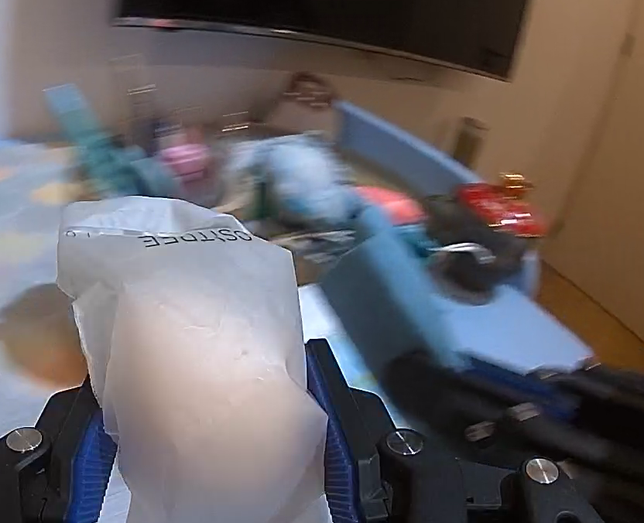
How far is pixel <561, 257> from pixel <274, 281>? (Unit: m)
roughly 2.760m
Which object, pixel <473, 213> or pixel <379, 405>, has more distance to the camera?
pixel <473, 213>
Could you estimate how far pixel <561, 257> is from the camera? (Unit: m)
roughly 2.482m
Pixel <395, 442> further away than pixel <607, 200>? Reply YES or NO.
NO
